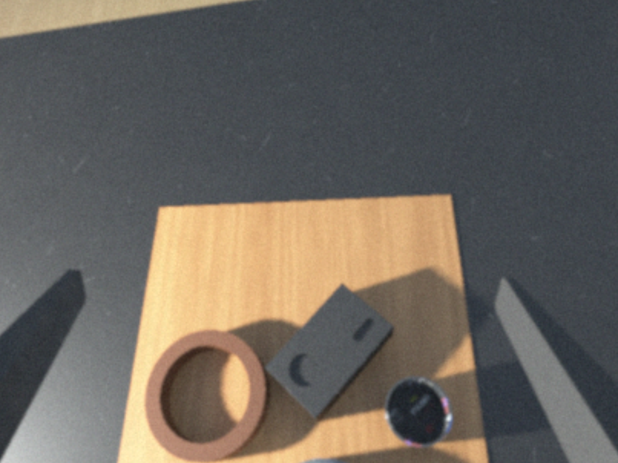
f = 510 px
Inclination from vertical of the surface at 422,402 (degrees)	90
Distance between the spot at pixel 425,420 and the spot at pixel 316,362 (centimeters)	9.6
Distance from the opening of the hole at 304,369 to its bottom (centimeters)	0.4
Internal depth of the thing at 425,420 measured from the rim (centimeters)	3.1
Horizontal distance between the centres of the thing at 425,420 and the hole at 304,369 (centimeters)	9.0
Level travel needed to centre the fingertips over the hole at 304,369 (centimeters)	4.1
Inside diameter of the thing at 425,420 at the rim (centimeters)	4.5
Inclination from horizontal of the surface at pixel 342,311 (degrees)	0
